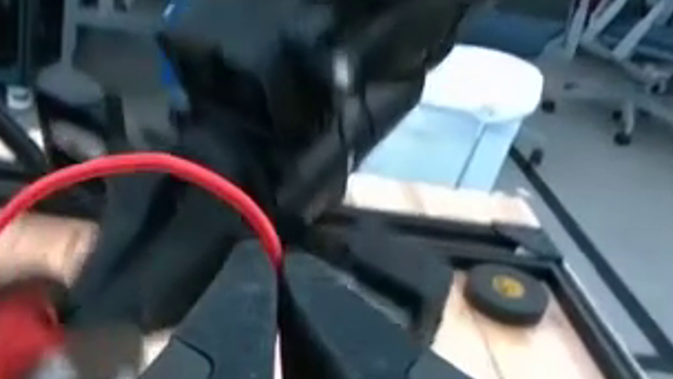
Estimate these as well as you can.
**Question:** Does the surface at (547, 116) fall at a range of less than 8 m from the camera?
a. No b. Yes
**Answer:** b. Yes

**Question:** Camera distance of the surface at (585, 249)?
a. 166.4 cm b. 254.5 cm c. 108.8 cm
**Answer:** b. 254.5 cm

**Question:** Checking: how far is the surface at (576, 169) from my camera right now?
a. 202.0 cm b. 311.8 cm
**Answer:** b. 311.8 cm

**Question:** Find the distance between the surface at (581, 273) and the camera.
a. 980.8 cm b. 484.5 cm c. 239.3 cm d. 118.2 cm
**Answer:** c. 239.3 cm

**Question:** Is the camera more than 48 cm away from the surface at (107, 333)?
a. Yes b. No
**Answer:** b. No

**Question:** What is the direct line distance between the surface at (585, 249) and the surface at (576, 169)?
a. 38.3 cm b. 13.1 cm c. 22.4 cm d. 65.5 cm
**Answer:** d. 65.5 cm

